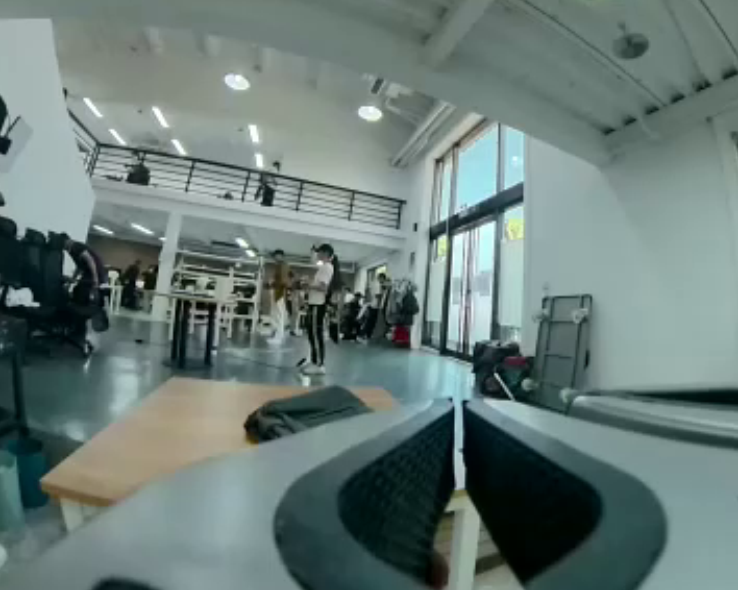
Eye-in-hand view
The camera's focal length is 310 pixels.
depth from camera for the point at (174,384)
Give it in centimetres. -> 137 centimetres
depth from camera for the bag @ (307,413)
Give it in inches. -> 44 inches
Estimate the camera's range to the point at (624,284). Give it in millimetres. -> 2201 millimetres
